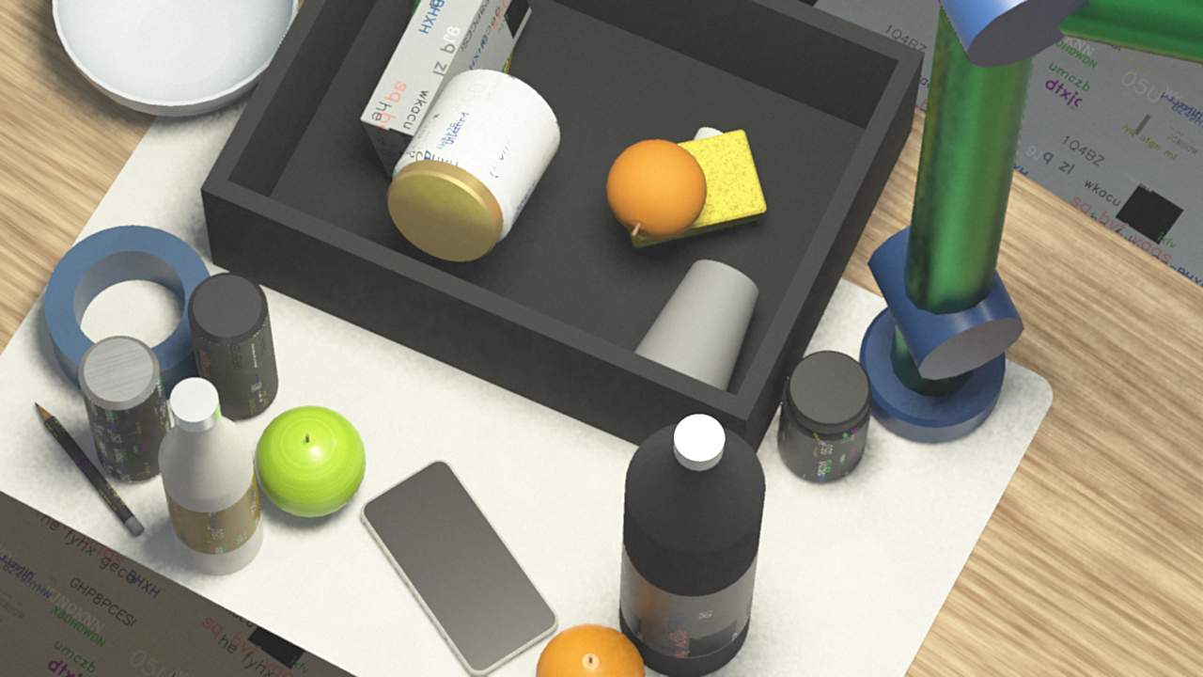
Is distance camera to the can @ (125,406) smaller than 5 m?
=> yes
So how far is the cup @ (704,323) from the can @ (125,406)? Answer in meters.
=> 0.40 m
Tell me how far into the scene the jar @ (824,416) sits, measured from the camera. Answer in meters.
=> 2.86 m
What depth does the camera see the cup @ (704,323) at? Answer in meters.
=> 2.92 m
